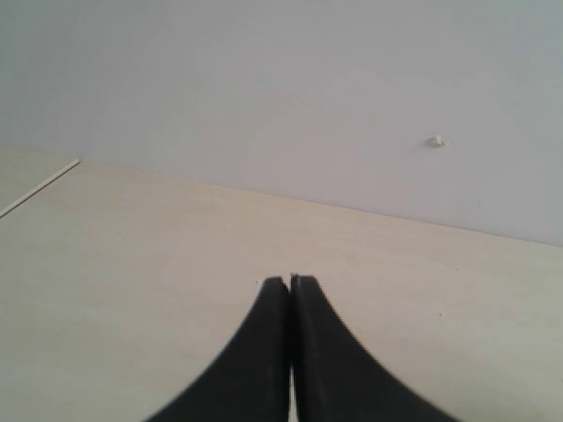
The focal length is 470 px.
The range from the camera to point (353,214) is 27.6 in.
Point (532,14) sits 20.9 in from the camera.
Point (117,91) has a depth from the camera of 25.8 in.
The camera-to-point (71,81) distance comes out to 25.8 in.
